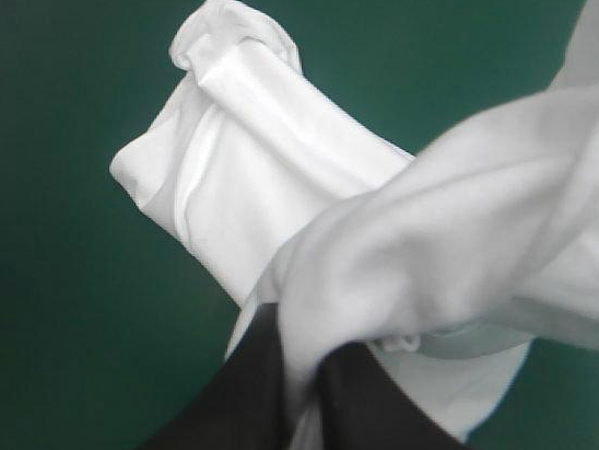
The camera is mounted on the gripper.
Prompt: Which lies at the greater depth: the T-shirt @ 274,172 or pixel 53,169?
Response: In this photo, of the T-shirt @ 274,172 and pixel 53,169, the more distant one is pixel 53,169.

